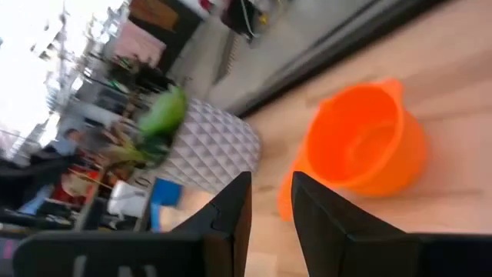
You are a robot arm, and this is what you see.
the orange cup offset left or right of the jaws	Right: 0.099 m.
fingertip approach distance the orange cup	0.122 m.
